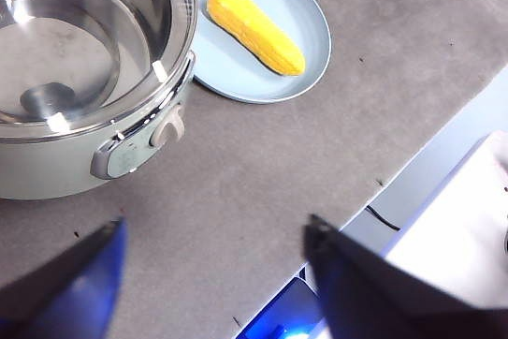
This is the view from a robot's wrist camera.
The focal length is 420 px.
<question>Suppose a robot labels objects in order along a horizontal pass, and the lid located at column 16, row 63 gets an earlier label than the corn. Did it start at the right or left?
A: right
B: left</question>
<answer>B</answer>
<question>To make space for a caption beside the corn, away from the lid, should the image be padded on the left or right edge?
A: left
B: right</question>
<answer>B</answer>
